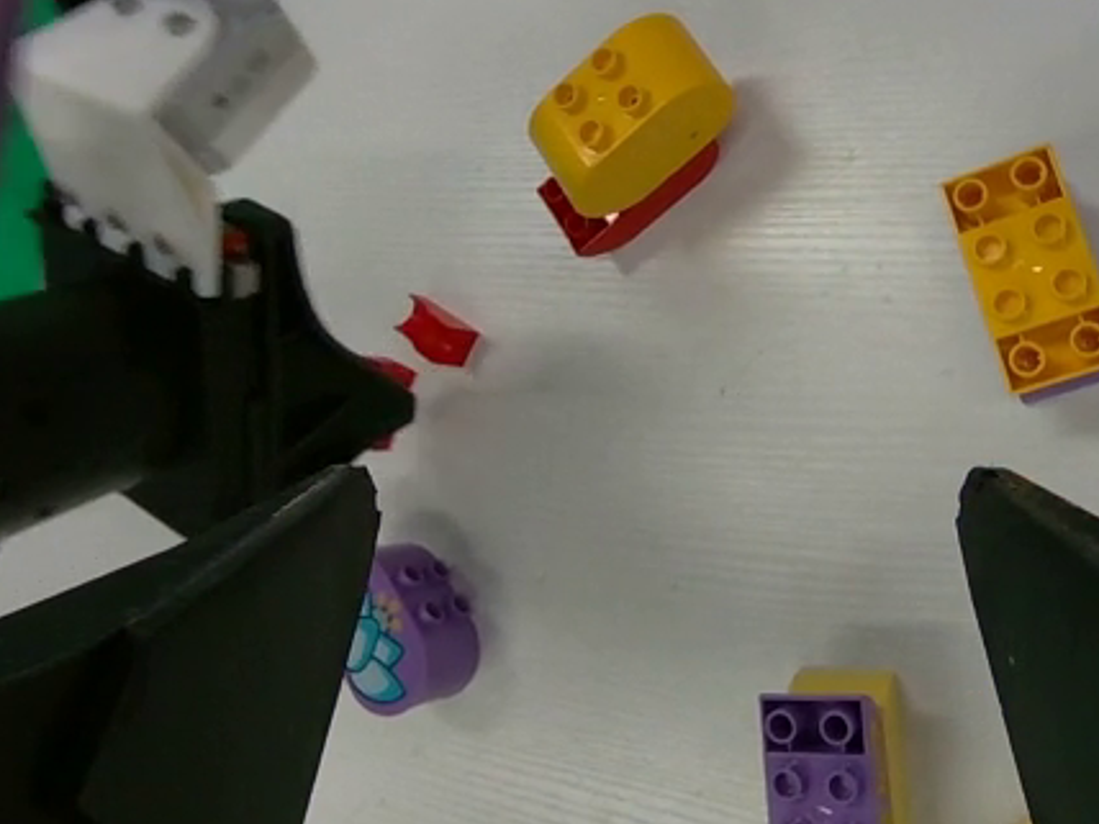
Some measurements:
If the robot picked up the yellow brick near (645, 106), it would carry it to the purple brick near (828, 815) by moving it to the right in the frame.
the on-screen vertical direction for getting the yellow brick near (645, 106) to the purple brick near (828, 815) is down
